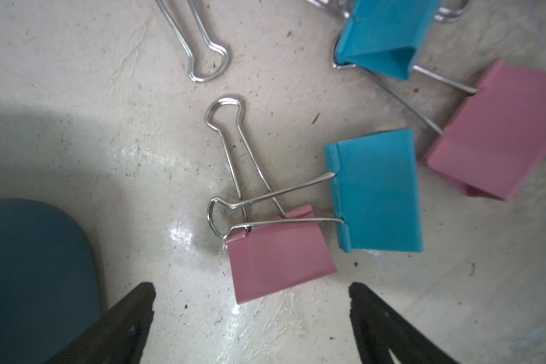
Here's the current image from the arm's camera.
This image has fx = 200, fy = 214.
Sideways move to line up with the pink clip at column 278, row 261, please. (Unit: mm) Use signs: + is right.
13
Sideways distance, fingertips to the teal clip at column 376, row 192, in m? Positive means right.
0.055
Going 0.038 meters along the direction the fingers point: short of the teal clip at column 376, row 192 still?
No.
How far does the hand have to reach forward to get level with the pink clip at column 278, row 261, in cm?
1.3
